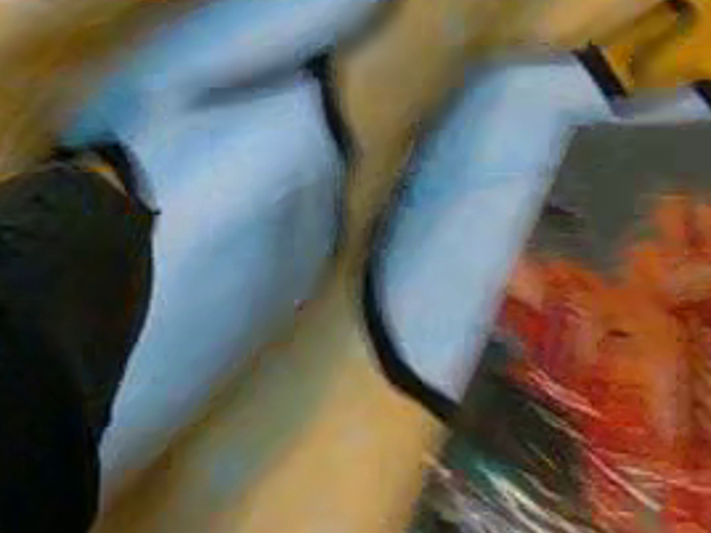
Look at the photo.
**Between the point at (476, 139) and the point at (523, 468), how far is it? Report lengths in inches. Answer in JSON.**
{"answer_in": 3.6}

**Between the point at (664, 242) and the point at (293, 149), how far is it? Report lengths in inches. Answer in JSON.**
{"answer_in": 3.5}

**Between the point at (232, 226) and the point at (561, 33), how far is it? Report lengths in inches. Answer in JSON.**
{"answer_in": 4.3}

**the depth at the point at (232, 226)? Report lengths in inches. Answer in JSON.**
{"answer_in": 9.6}

